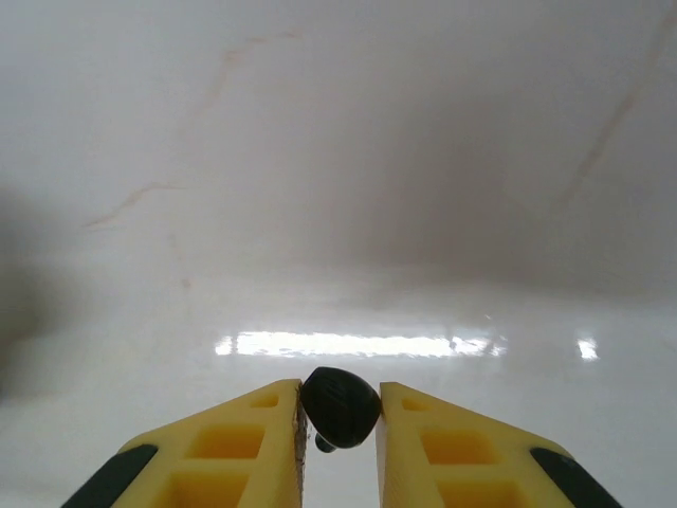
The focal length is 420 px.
Query: Give me the depth of the black earbud at column 342, row 406. [centimetres] Round it. Return JSON.
Result: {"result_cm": 8}
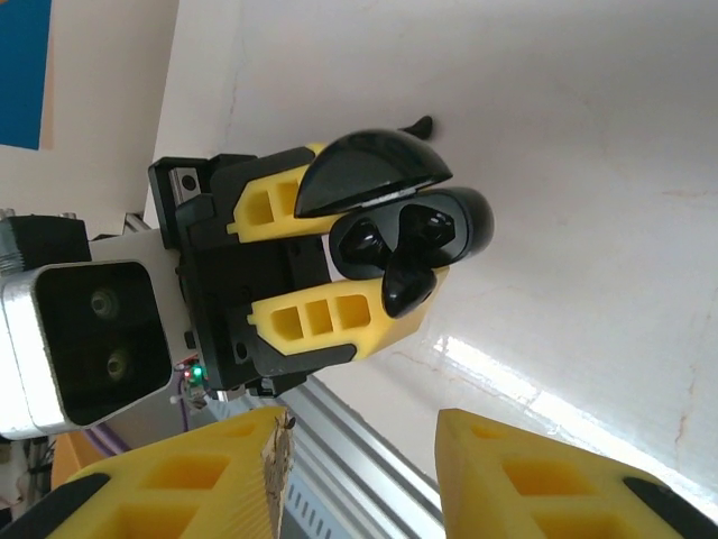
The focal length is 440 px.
Query: Give me the depth of the lid at column 373, row 167. [centimetres] Round it. Return JSON.
Result: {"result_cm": 10}
